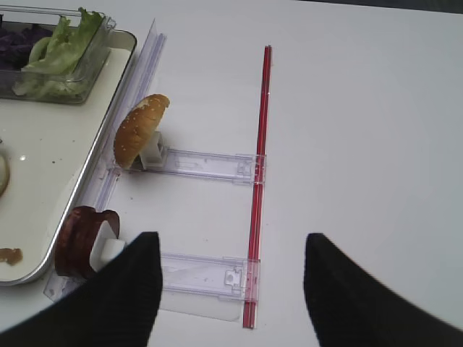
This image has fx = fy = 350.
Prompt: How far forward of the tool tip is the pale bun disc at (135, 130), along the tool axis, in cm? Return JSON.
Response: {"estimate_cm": 22.9}

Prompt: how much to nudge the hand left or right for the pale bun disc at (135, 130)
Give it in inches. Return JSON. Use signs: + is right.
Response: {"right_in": -3.6}

